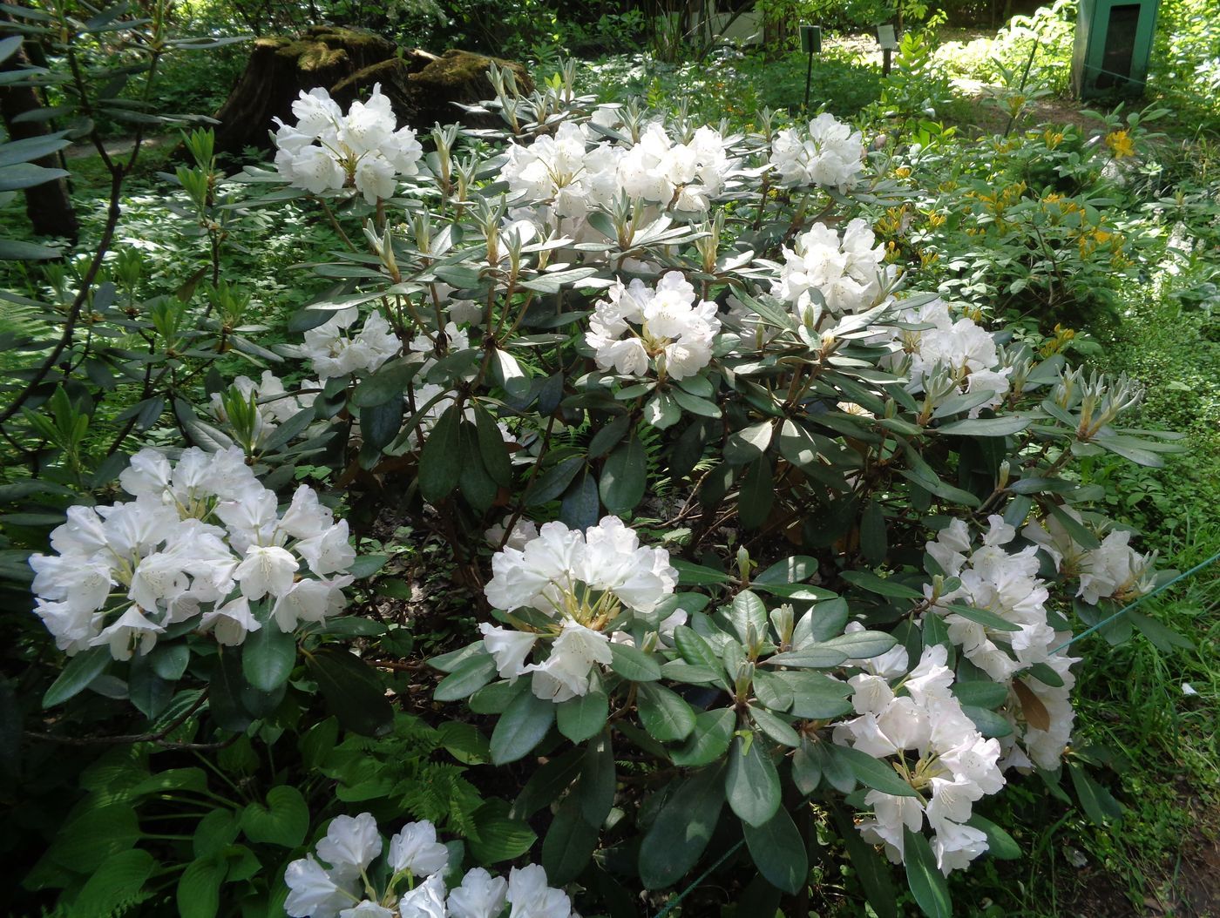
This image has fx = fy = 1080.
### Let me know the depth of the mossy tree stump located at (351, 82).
The depth is 2526mm.

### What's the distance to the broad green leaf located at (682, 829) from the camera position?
The broad green leaf located at (682, 829) sits about 908mm away.

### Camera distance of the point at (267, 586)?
899mm.

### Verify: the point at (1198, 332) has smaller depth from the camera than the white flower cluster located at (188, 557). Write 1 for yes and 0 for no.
0

